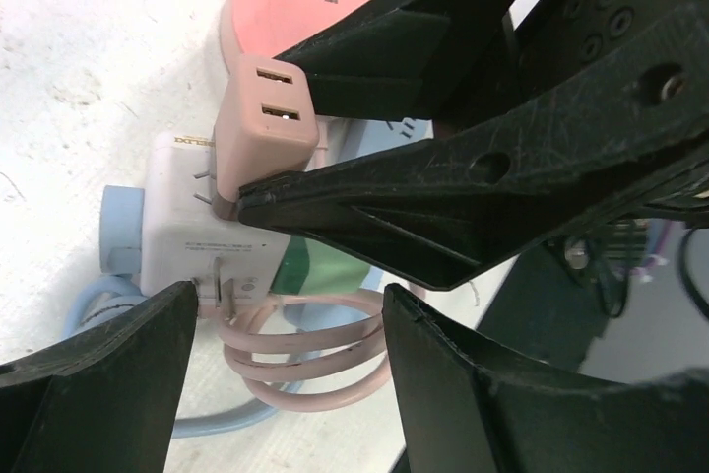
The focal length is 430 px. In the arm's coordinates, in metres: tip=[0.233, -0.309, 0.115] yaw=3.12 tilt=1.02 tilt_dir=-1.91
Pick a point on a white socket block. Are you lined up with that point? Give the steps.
White socket block: at (187, 236)
Where the gripper would land if lowered straight down: (249, 285)
Error right in the image ≈ -0.030 m
Error up in the image ≈ 0.018 m
Image right, in the arm's axes = (cos(yaw), sin(yaw)) = (cos(3.12), sin(3.12)) = (-1.000, 0.022)
Image up, in the arm's axes = (-sin(yaw), cos(yaw)) = (-0.022, -1.000)
Move = error right * image right + error up * image up = -0.030 * (-1.000, 0.022) + 0.018 * (-0.022, -1.000) = (0.030, -0.019) m
New position = tip + move = (0.233, -0.309) + (0.030, -0.019) = (0.263, -0.328) m
Distance to move = sqrt(0.030^2 + (-0.019)^2) = 0.036 m
Lined up (within 0.02 m)? 0.036 >= 0.02, so no
